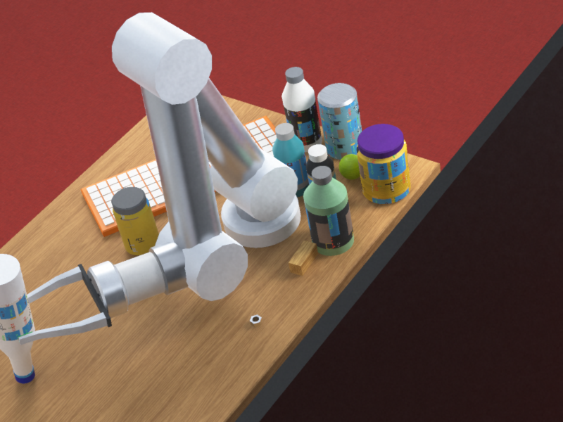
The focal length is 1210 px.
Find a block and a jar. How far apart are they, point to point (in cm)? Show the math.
Block: pixel (302, 258), depth ≈ 189.0 cm
Jar: pixel (134, 220), depth ≈ 192.6 cm
Gap in the image plane ≈ 27.3 cm
Depth gap = 192.6 - 189.0 = 3.6 cm
Straight-line distance = sqrt(gap in the image plane^2 + depth gap^2) = sqrt(27.3^2 + 3.6^2) = 27.5 cm
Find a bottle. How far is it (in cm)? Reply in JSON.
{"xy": [291, 154], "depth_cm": 197.1}
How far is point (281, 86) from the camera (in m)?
3.772
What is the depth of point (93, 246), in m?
2.018
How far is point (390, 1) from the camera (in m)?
4.029
